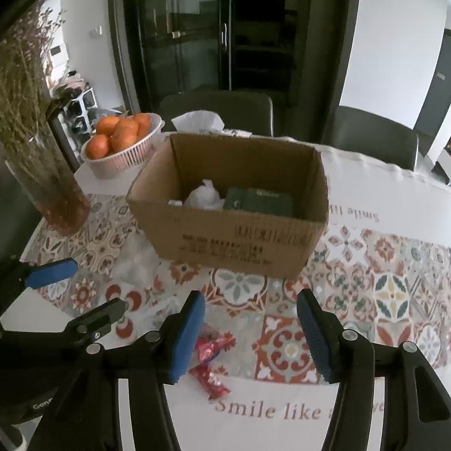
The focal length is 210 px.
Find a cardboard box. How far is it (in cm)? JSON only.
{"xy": [233, 239], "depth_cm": 25.1}
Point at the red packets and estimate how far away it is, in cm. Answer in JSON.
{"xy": [212, 357], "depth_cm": 24.7}
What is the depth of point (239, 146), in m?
0.301
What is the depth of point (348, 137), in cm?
56.6
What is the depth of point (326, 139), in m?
0.583
